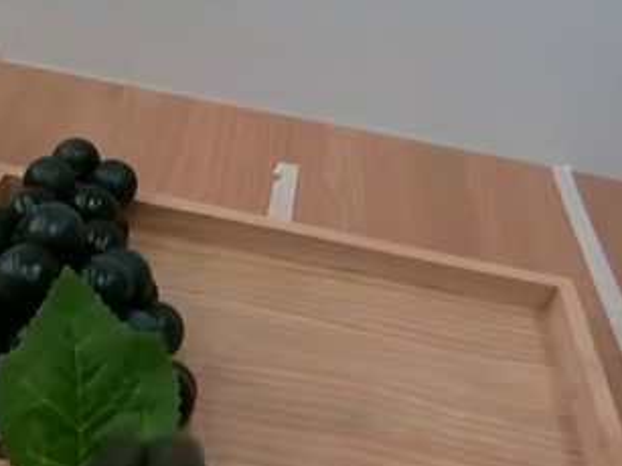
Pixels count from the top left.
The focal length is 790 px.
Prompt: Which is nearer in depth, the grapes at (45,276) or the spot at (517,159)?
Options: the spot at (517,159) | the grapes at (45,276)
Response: the grapes at (45,276)

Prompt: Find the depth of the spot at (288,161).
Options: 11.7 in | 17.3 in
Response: 17.3 in

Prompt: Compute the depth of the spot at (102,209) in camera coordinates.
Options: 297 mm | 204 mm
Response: 297 mm

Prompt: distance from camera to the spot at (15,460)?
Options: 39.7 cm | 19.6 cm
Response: 19.6 cm

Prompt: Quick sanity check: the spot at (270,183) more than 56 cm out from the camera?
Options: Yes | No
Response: No

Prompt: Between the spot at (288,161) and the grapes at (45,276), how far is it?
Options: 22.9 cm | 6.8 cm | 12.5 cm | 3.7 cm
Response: 22.9 cm

